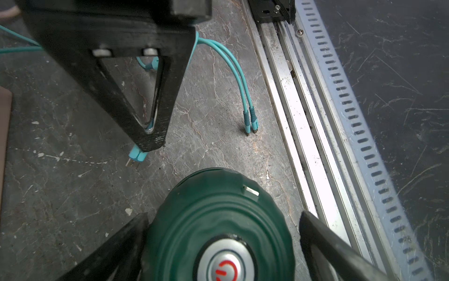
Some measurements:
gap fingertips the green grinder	0.026 meters
